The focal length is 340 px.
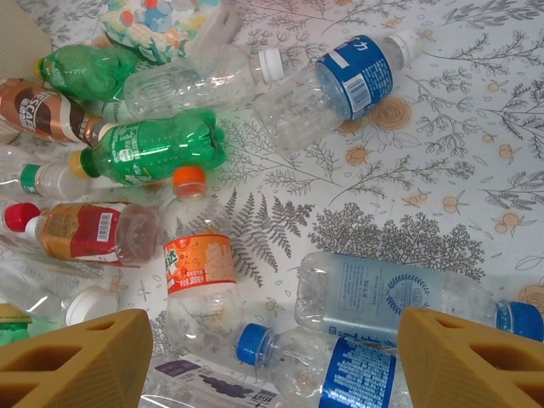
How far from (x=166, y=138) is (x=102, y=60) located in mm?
134

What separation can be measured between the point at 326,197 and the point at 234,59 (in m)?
0.16

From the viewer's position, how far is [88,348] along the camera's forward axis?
6.9 centimetres

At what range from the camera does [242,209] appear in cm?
33.2

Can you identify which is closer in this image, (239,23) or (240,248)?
(240,248)

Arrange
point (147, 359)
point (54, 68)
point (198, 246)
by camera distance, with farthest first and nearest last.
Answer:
point (54, 68)
point (198, 246)
point (147, 359)

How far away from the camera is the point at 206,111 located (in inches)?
12.83

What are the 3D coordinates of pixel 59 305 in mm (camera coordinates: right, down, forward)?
(-188, 90, 293)

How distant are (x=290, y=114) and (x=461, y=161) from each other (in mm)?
160

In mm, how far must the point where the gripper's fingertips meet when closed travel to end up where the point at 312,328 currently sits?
163

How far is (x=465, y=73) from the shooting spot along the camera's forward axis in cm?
32.5

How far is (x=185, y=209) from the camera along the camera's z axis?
0.30 meters

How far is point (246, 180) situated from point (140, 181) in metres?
0.11

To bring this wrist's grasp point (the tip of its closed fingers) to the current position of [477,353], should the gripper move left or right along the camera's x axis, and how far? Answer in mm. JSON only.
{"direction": "right", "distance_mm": 41}

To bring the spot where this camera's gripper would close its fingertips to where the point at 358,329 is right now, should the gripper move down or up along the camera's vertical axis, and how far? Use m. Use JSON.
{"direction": "down", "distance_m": 0.053}

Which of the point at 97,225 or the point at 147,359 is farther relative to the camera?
the point at 97,225

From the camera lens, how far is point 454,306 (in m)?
0.22

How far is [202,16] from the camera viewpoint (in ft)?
1.16

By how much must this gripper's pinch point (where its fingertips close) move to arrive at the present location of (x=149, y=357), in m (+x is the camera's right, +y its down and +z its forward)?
(-0.035, 0.009, 0.000)

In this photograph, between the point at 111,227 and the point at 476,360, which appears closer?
the point at 476,360

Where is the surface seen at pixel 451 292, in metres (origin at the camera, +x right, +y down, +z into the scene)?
(0.120, 0.060, 0.222)

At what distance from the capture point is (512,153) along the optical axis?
0.29m

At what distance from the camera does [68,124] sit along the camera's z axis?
36.4 centimetres

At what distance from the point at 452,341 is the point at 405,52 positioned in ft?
0.96

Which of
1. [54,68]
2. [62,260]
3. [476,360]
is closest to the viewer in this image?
[476,360]

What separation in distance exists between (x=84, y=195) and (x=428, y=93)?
1.265ft

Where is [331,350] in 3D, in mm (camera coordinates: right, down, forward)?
(41, 103, 233)
